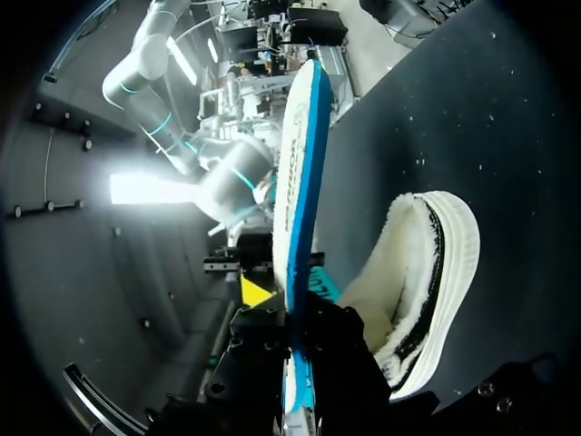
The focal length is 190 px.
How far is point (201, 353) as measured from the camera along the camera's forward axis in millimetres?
2693

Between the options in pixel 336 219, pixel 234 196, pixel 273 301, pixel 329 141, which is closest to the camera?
pixel 273 301

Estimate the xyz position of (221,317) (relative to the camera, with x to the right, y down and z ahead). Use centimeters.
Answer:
(-168.5, 212.7, 374.0)

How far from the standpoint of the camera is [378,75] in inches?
40.24

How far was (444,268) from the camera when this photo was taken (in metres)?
0.092

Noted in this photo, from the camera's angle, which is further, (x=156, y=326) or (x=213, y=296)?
(x=213, y=296)

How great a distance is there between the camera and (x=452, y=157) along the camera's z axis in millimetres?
105

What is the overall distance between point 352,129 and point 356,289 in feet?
0.790

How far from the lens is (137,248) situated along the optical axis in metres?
2.160

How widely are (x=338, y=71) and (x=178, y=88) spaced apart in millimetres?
3580

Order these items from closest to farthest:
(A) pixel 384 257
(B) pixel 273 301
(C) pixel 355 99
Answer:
(B) pixel 273 301 → (A) pixel 384 257 → (C) pixel 355 99

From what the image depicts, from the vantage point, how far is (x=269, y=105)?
303.8 centimetres

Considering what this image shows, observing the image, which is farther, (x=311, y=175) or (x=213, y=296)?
(x=213, y=296)

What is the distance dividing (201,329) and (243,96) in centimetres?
413.8

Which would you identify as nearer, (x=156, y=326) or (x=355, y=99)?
(x=355, y=99)

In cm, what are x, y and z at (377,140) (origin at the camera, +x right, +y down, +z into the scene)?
(10.3, -10.5, 21.2)

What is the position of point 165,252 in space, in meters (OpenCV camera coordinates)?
(-2.348, 0.536, 2.870)

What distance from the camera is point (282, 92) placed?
3.026 m

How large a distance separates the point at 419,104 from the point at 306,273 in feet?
0.562

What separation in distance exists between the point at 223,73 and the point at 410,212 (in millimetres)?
5624

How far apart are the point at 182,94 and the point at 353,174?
4676 mm

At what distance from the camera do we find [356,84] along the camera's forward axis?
1357mm

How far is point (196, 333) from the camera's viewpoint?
3077 mm
